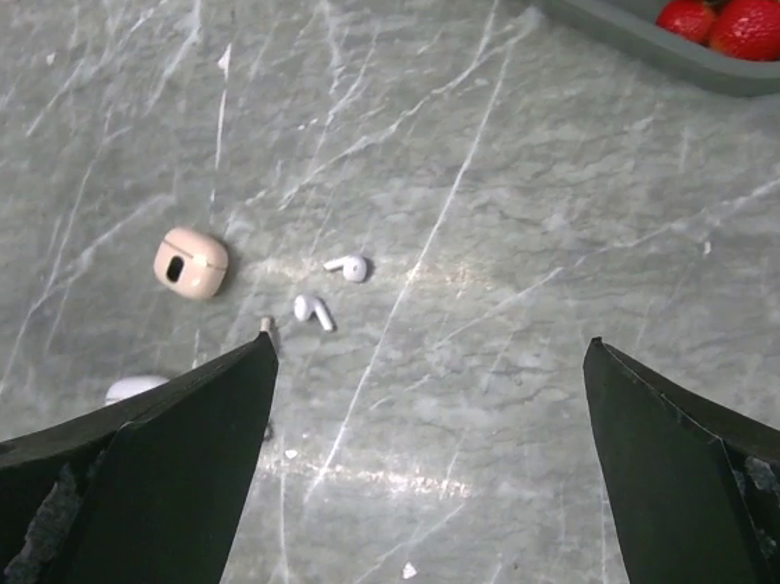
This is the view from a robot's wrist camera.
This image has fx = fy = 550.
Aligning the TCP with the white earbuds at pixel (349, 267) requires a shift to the left.
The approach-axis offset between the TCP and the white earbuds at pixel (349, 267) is 6.1in.
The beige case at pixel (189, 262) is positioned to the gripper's left.
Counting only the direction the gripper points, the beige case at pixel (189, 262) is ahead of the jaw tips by 6.6in.
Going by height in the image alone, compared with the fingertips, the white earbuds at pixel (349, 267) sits higher.
